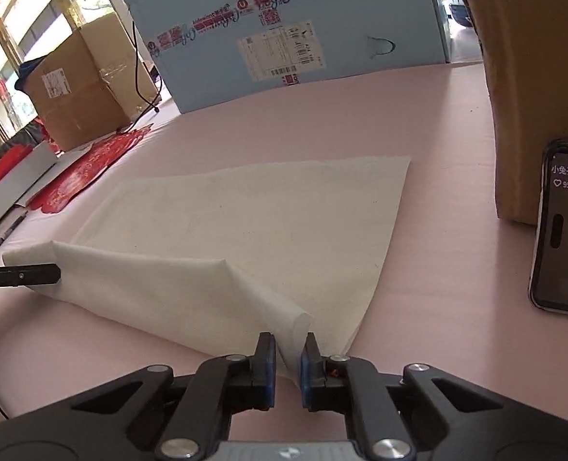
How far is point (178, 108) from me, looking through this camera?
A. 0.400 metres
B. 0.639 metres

B

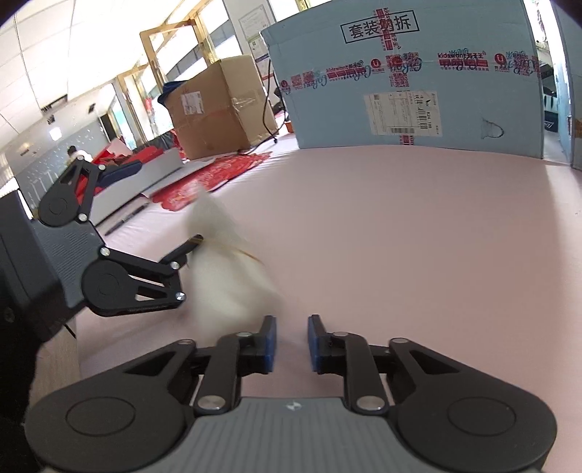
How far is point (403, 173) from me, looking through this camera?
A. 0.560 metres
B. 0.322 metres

B

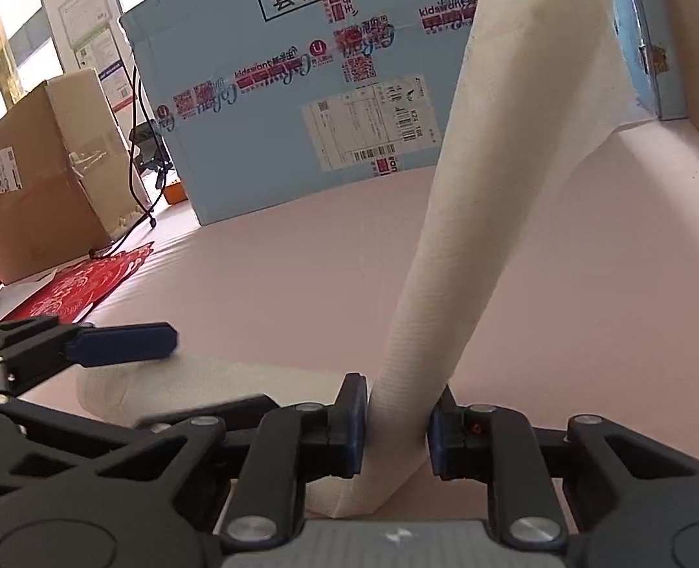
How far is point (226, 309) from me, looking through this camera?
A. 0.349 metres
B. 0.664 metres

A

